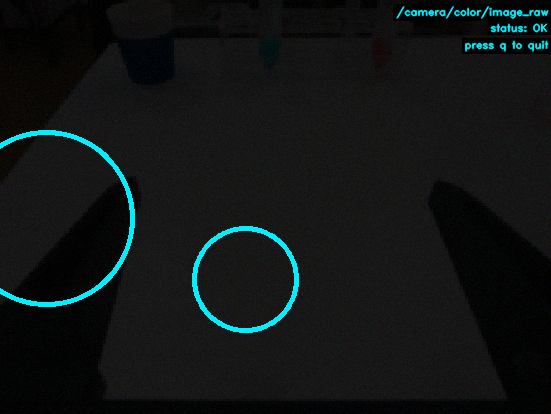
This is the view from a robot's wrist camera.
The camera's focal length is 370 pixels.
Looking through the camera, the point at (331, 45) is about 21.2 inches away.
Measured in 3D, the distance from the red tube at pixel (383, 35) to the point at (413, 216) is 10.5 inches.
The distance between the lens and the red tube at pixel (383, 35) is 18.4 inches.
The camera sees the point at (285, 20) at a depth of 18.9 inches.
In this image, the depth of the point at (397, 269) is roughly 11.0 inches.
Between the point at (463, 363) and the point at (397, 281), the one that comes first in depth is the point at (463, 363).
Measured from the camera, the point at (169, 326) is 9.4 inches away.
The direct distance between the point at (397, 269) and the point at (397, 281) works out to 0.4 inches.
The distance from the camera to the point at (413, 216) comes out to 12.6 inches.
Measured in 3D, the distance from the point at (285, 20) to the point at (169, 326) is 16.1 inches.
